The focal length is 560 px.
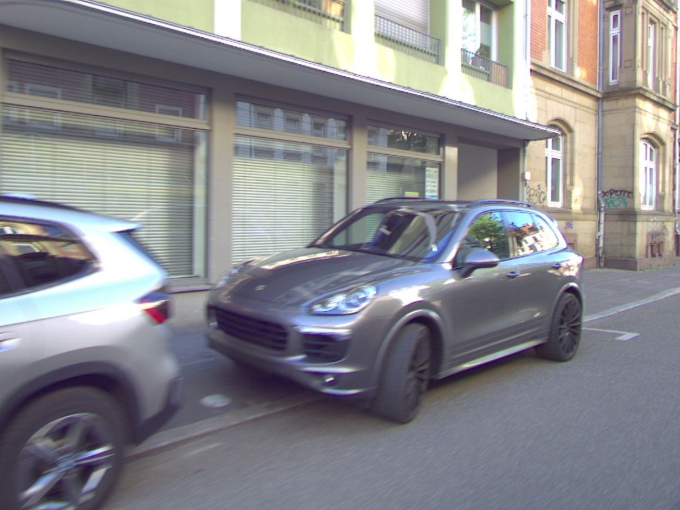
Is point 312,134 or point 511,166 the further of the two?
point 511,166

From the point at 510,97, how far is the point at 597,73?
5767 millimetres

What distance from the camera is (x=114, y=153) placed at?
686cm

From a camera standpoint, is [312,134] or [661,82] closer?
[312,134]

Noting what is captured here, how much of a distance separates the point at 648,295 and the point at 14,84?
11885mm

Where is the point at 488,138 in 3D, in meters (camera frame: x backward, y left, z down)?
(-12.92, -3.27, -2.52)

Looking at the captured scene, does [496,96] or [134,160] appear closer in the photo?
[134,160]

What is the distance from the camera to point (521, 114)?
13741 millimetres

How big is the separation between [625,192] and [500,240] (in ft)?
45.0

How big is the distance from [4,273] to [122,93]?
4979 mm

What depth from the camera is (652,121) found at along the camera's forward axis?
18116 millimetres

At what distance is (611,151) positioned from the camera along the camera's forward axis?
58.5 feet

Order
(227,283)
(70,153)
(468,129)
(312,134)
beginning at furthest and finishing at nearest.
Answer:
(468,129) > (312,134) > (70,153) > (227,283)

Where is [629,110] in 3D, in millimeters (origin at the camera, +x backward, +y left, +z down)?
(-17460, -8404, -4101)

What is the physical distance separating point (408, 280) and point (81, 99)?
15.3 ft

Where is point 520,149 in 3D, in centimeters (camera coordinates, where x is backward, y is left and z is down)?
(-1405, -429, -247)

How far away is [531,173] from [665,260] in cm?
759

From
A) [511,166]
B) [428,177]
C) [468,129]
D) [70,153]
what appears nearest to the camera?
[70,153]

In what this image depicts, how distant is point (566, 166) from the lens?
16.8m

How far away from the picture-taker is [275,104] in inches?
322

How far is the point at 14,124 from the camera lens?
19.3ft

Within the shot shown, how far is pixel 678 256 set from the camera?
20.1 meters

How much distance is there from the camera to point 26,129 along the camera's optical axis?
5.92 m
